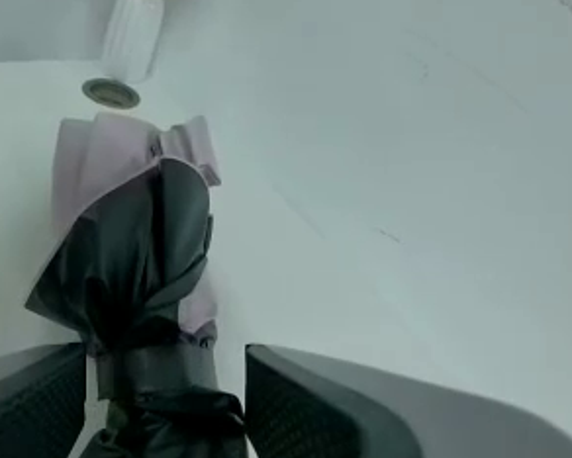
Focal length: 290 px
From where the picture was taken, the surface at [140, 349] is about 101 mm away.
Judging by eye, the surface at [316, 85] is 259 mm from the camera.
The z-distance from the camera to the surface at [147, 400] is 96 mm.
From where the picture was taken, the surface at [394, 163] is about 253 mm away.
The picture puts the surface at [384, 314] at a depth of 284 mm.
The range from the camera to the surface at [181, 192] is 126 mm.
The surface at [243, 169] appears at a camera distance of 307 mm.
